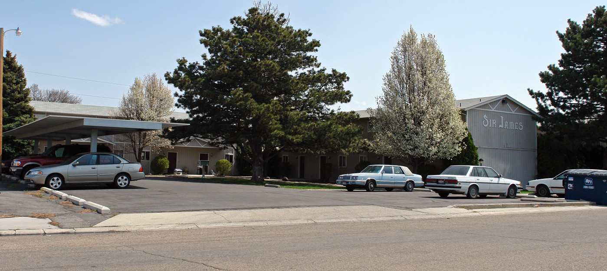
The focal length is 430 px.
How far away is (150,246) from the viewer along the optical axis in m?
7.20

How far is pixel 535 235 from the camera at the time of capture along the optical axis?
8961 mm

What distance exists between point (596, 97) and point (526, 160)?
6.35m

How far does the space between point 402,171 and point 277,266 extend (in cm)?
1774

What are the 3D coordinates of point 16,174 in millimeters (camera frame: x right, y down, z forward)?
(-13557, 1833, 20406)

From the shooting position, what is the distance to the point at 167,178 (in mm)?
30578

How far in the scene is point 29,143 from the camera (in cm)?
3562

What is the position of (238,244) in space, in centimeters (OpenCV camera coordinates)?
(-115, 191, 761)

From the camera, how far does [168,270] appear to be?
18.3 feet

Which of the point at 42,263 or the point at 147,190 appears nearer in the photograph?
the point at 42,263

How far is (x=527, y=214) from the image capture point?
44.5 ft

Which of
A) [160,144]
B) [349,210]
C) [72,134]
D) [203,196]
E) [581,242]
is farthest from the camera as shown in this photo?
[160,144]

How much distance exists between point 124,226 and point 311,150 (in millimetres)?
20523

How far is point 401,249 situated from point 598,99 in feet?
99.4

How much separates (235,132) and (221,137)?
2.11 m

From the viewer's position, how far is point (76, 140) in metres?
40.0

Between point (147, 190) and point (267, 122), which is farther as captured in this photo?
point (267, 122)

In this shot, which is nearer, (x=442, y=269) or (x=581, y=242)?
(x=442, y=269)

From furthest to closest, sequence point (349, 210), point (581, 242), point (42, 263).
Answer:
point (349, 210) → point (581, 242) → point (42, 263)

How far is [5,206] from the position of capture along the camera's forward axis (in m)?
11.1

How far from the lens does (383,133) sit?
29.6m

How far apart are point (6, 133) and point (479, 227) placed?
2975 centimetres

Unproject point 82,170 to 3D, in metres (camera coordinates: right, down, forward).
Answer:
(-8.37, 1.31, 16.39)
